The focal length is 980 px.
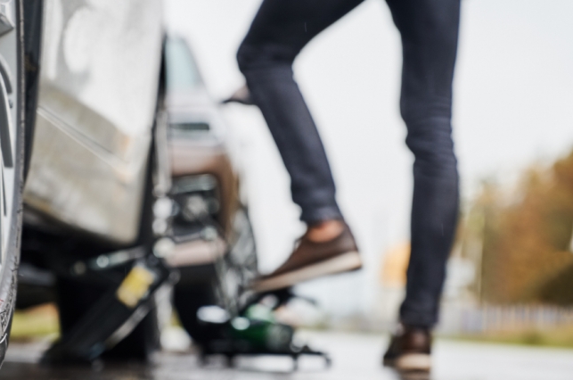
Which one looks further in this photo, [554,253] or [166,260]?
[554,253]

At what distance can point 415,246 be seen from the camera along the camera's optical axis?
117 inches

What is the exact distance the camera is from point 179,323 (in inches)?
206

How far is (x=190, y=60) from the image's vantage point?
489cm

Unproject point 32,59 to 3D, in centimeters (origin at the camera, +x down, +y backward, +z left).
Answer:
(-23, -170, 44)

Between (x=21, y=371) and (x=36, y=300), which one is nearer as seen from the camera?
(x=21, y=371)

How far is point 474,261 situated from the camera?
4054 cm

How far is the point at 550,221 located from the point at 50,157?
30440mm

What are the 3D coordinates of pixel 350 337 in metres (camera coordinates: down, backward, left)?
(1.92, -12.91, -0.84)

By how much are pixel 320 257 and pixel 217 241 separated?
1.24m

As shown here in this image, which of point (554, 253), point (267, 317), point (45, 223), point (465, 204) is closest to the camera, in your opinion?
point (45, 223)

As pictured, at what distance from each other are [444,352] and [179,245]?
103 inches

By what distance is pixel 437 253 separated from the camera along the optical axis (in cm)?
297

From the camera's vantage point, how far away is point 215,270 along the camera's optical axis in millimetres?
3887

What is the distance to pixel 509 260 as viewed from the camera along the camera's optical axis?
34813 millimetres

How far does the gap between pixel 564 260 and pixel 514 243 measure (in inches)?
213

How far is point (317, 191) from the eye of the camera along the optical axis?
2785 mm

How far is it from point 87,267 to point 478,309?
21.3 m

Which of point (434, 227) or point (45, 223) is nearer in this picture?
point (45, 223)

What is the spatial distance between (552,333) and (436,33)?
54.1ft

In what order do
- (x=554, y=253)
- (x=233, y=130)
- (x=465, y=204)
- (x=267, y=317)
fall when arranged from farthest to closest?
1. (x=465, y=204)
2. (x=554, y=253)
3. (x=233, y=130)
4. (x=267, y=317)

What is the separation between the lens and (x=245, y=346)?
141 inches

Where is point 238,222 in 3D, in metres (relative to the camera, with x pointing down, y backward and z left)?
(0.16, -4.81, 0.24)
